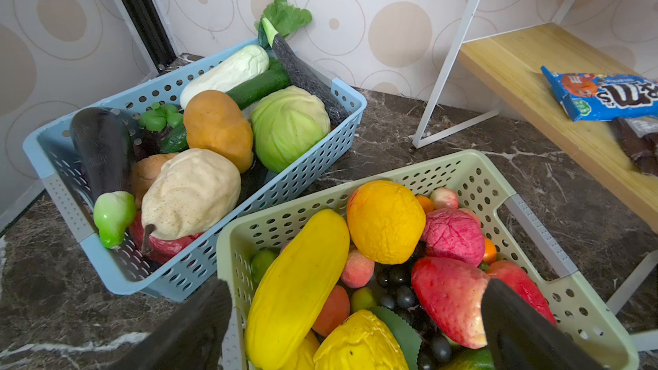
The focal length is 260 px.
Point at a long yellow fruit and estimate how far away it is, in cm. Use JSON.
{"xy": [296, 284], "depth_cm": 19.5}
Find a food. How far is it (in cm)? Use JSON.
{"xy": [384, 221], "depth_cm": 21.7}
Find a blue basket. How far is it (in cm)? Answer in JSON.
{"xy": [347, 105], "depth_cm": 35.7}
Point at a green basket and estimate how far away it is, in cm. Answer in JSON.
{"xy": [534, 232], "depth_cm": 25.7}
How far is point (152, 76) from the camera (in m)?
0.501
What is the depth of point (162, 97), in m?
0.326
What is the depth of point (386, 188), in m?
0.234
